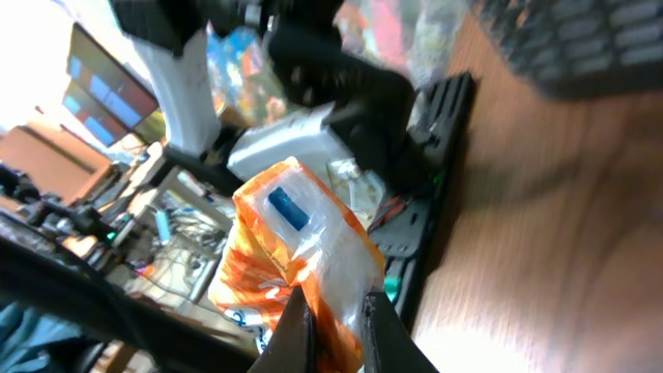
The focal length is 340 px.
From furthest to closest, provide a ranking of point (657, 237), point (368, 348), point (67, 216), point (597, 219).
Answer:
point (67, 216) > point (597, 219) > point (657, 237) > point (368, 348)

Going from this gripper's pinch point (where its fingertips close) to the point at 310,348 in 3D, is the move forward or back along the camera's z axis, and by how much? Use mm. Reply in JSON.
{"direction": "back", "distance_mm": 30}

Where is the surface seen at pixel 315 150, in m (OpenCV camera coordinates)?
(-0.014, -0.037, 0.364)

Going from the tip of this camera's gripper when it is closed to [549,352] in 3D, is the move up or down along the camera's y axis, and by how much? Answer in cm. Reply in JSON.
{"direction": "down", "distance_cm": 8.5}

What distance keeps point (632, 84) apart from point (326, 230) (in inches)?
14.23

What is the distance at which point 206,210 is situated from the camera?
4.676 ft

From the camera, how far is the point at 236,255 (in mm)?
103

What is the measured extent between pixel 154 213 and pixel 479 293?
4.029 ft

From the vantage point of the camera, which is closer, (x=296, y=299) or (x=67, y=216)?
(x=296, y=299)

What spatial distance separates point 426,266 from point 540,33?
0.24 meters

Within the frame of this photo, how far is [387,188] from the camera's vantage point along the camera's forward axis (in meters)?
0.38

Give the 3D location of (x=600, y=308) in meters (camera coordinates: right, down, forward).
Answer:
(0.191, 0.087, 0.234)

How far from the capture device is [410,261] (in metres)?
0.34

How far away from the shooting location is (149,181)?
4.465ft

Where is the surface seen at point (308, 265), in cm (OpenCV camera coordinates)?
(-0.5, 2.1, 8.6)

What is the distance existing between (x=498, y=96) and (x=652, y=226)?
0.781 ft

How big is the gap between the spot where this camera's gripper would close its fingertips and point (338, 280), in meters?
0.02

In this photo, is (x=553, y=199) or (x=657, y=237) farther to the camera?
(x=553, y=199)

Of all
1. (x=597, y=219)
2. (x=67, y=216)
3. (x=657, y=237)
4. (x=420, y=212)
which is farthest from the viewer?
(x=67, y=216)

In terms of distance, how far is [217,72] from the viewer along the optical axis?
134.5 centimetres

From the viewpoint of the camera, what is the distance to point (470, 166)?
1.285 feet

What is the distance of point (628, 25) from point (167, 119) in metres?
0.47

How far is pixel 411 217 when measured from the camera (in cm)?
36.8

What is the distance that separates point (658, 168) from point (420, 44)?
2.363ft

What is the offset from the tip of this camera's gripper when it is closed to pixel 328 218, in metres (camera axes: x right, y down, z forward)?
(0.000, -0.026, -0.001)

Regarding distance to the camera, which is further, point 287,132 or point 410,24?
point 410,24

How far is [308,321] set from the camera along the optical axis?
70mm
